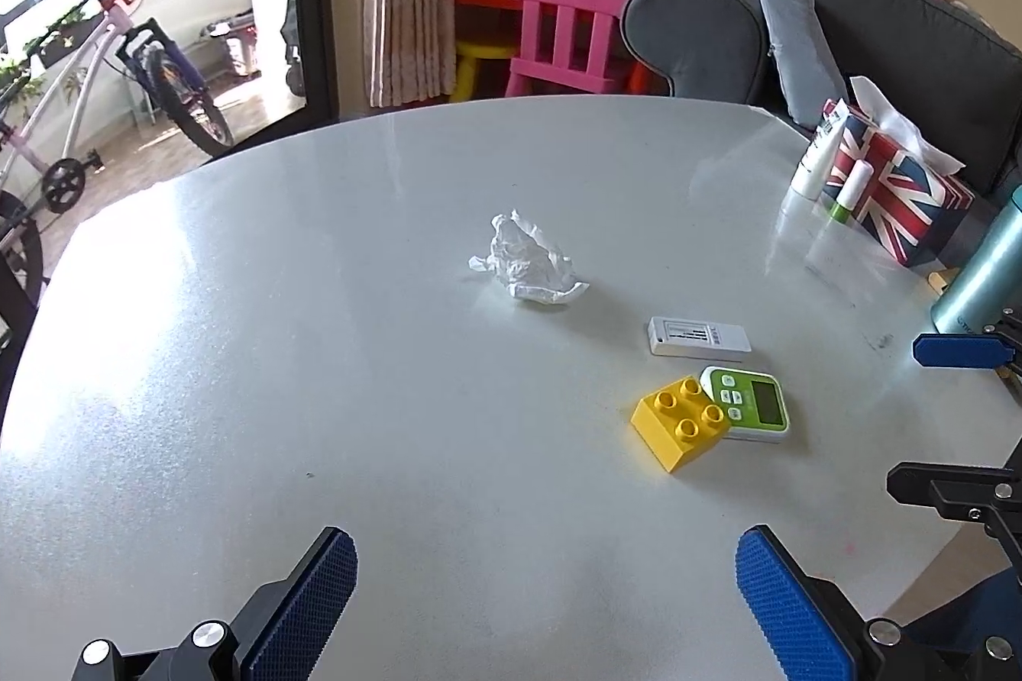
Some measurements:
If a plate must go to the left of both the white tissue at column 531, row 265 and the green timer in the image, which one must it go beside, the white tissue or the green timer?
the white tissue
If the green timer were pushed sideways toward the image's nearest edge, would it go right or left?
right
